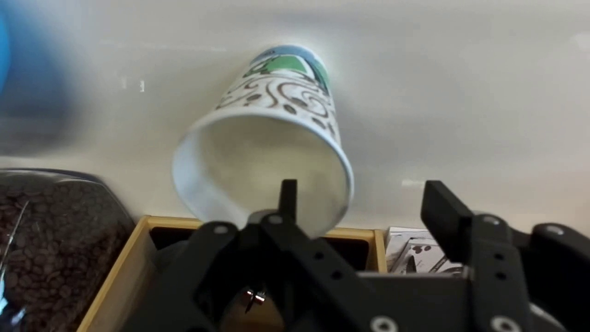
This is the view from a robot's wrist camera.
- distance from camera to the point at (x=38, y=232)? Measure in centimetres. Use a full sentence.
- From the viewpoint of this photo, the point at (x=38, y=232) is 25.9 centimetres away.
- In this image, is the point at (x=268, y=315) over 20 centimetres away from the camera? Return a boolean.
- true
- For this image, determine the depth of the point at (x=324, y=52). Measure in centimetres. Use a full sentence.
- The point at (x=324, y=52) lies at roughly 23.2 centimetres from the camera.
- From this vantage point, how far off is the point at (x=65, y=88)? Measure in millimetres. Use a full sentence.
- The depth of the point at (x=65, y=88) is 270 millimetres.
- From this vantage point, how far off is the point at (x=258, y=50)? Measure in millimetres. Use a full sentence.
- Along the camera's viewing axis, the point at (x=258, y=50) is 235 millimetres out.
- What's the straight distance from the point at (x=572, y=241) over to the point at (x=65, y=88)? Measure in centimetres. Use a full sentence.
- A string stretched from the point at (x=572, y=241) to the point at (x=65, y=88) would measure 32.9 centimetres.
